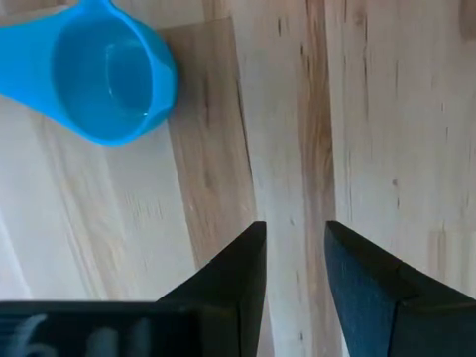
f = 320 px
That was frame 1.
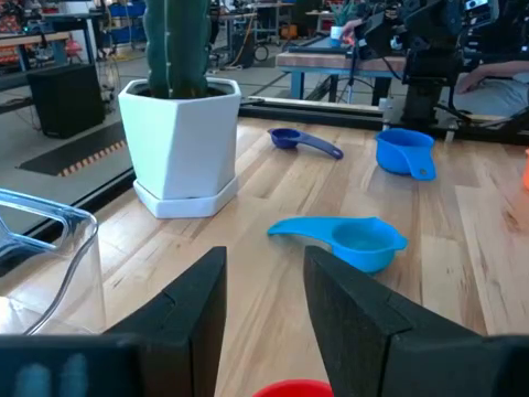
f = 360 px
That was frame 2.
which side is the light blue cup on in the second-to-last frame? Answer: left
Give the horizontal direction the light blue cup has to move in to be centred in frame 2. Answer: left
